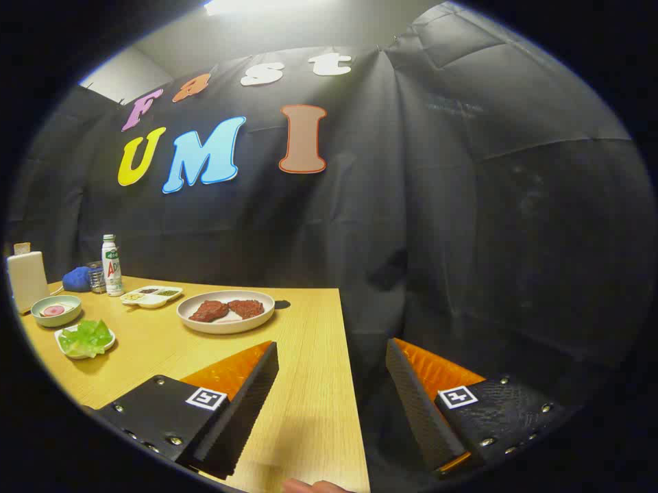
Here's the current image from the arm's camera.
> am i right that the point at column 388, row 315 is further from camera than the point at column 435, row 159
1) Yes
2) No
1) Yes
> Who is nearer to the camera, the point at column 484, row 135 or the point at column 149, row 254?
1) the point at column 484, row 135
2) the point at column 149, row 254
1) the point at column 484, row 135
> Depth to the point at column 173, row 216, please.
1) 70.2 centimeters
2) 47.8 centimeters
1) 70.2 centimeters
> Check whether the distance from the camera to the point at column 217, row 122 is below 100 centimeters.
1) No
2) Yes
2) Yes
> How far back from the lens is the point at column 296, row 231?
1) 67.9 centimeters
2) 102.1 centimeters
1) 67.9 centimeters
